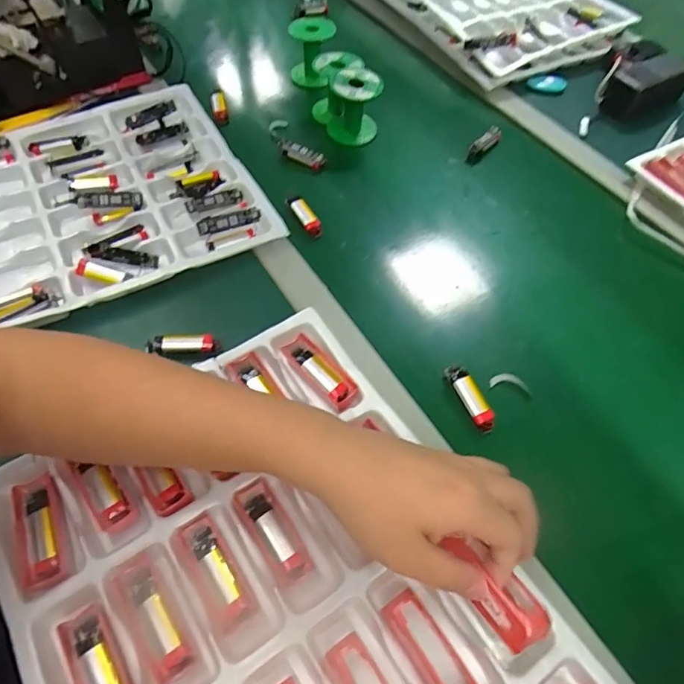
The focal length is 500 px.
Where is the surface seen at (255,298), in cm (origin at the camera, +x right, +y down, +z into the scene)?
(-9.6, -4.9, 55.8)

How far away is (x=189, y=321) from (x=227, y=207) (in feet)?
0.479

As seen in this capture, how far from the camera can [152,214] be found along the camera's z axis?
571 mm

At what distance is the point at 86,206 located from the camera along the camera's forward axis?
0.562 metres

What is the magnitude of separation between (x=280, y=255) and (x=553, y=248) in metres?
0.329

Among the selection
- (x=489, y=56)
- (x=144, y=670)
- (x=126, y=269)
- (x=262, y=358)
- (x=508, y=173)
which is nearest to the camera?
(x=144, y=670)

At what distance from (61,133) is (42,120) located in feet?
0.171

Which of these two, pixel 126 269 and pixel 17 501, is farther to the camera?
pixel 126 269

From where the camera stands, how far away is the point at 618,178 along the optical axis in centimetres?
67.6

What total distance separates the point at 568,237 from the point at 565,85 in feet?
1.168

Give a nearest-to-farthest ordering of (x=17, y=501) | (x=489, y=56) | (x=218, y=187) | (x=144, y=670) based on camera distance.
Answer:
(x=144, y=670)
(x=17, y=501)
(x=218, y=187)
(x=489, y=56)

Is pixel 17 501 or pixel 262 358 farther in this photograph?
pixel 262 358

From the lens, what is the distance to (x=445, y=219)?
0.636 metres

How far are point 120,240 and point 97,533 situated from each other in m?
0.305

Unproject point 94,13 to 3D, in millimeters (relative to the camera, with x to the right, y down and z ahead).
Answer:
(-350, -464, 709)

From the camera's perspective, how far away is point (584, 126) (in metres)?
0.737

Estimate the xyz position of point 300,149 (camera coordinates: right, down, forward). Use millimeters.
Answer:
(-55, -253, 661)

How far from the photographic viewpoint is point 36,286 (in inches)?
19.74

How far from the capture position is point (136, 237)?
0.547 metres

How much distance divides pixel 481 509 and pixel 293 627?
0.154 m

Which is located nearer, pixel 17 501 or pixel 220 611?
pixel 220 611

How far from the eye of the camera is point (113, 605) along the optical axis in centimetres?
34.8

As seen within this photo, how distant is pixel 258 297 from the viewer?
55.8 centimetres
